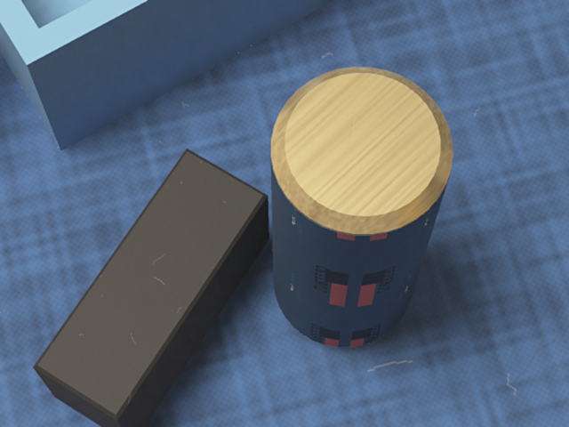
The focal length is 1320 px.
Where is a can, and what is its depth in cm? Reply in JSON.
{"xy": [354, 201], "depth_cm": 37.3}
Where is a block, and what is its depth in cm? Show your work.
Position in the image: (156, 295)
Endpoints: (78, 412), (235, 177)
Span in pixels = sqrt((235 - 78)^2 + (412 - 177)^2) = 283 px
Real span: about 10.2 cm
Distance = focal length * real span / span in pixels = 1320 * 10.2 / 283 = 47.6 cm
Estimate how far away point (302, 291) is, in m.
0.444
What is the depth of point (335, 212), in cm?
37.2
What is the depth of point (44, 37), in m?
0.458
